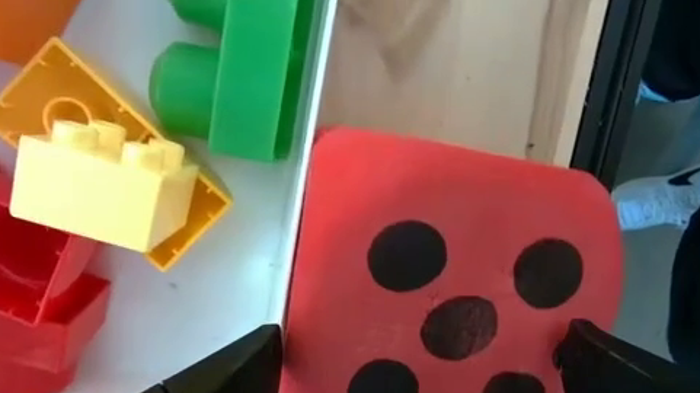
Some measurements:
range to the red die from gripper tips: 0.3 inches
